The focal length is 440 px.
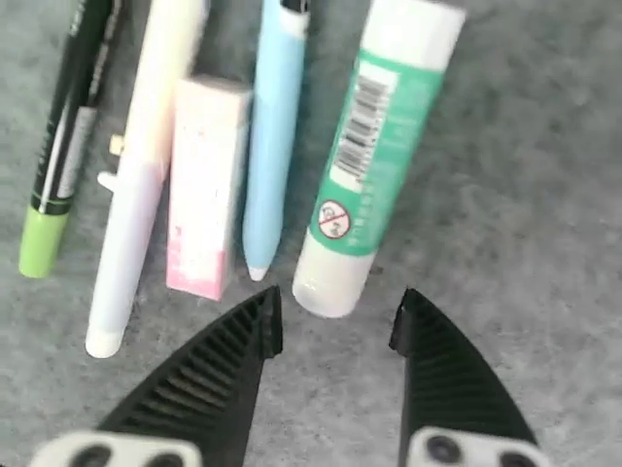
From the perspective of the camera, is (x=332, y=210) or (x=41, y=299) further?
(x=41, y=299)

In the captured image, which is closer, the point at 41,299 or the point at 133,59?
the point at 133,59

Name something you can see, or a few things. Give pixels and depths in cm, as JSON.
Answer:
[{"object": "green-labelled glue stick", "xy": [374, 156], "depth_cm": 10.2}, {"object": "black-and-green highlighter", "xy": [63, 147], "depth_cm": 11.6}, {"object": "pale marker", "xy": [147, 186], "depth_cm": 11.9}, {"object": "light blue pen", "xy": [272, 147], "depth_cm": 11.1}, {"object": "pink eraser", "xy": [204, 186], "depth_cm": 11.3}]

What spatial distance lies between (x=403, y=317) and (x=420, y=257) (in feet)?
0.081

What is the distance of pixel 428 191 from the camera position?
0.412 ft

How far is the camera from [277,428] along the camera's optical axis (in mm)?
175

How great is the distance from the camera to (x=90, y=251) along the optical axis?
0.468 ft

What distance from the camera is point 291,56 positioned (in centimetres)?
10.3

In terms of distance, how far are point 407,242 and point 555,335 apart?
61 millimetres

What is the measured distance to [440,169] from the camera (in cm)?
12.3

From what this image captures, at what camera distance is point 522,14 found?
0.343 feet

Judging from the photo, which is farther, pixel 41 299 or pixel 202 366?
pixel 41 299

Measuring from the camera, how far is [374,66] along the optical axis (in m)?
0.096

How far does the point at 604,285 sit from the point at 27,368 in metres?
0.207

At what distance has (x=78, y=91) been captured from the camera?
0.110 meters

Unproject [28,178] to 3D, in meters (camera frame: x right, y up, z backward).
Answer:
(-0.088, 0.017, -0.133)

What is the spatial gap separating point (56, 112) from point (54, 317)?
0.080m

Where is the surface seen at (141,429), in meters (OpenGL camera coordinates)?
(-0.032, -0.035, -0.079)
